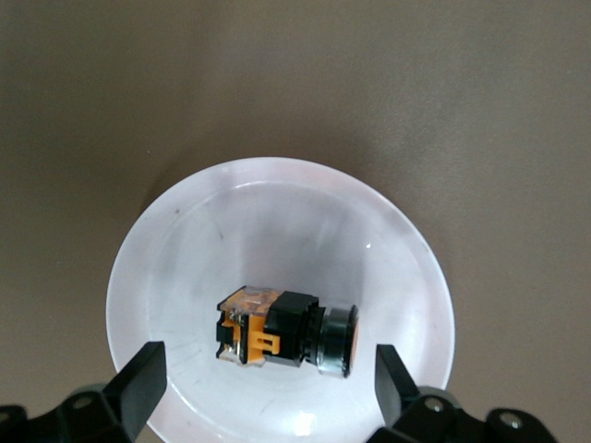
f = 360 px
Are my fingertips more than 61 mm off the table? No
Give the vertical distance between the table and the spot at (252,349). About 37 mm
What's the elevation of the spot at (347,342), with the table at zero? About 37 mm
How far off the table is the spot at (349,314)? About 30 mm
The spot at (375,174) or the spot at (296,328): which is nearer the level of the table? The spot at (375,174)
